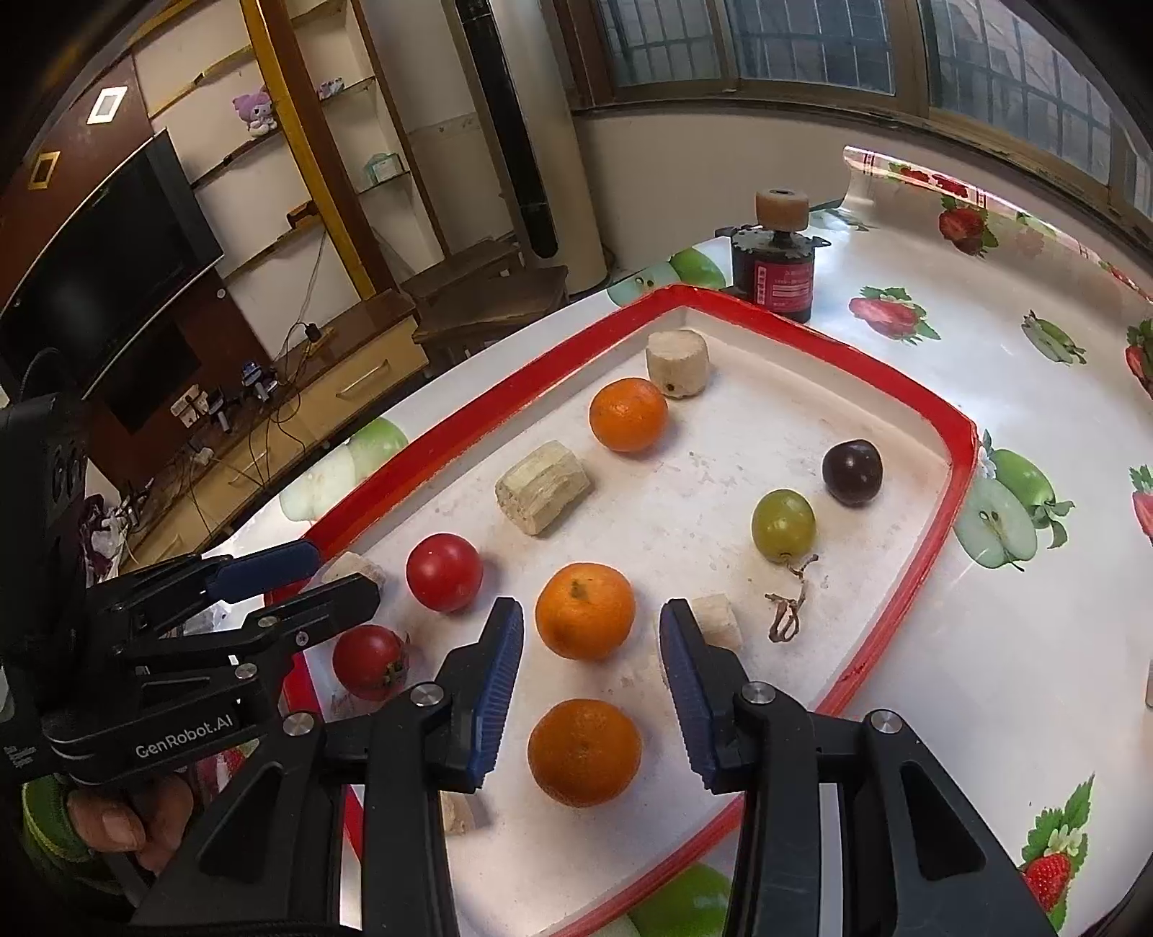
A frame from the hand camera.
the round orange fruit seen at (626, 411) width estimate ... 3.6 cm.
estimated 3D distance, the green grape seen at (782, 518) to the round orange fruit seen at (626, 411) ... 8.3 cm.
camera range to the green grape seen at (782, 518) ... 15.1 cm.
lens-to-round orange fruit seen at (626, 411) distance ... 19.4 cm.
